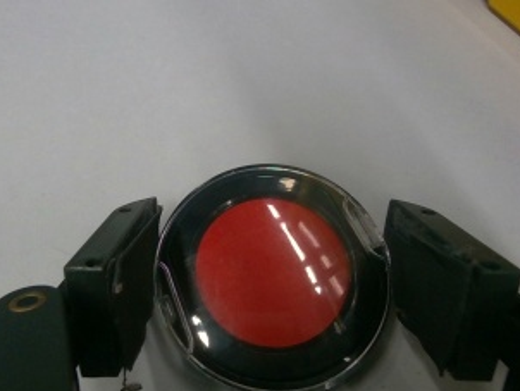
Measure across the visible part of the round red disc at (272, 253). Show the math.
True size ≈ 3.9 cm
Edge pixels: (272, 198), (272, 347)
Apparent size = 347 − 198 = 149 px
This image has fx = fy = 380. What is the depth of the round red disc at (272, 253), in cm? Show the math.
Distance from the camera = focal length × true size ÷ apparent size = 380 × 3.9 ÷ 149 = 9.9 cm
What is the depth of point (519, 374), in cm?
6.1
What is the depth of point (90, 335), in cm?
6.5
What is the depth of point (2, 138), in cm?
12.5
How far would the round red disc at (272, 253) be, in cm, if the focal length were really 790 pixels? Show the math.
Distance from the camera = focal length × true size ÷ apparent size = 790 × 3.9 ÷ 149 = 20.7 cm
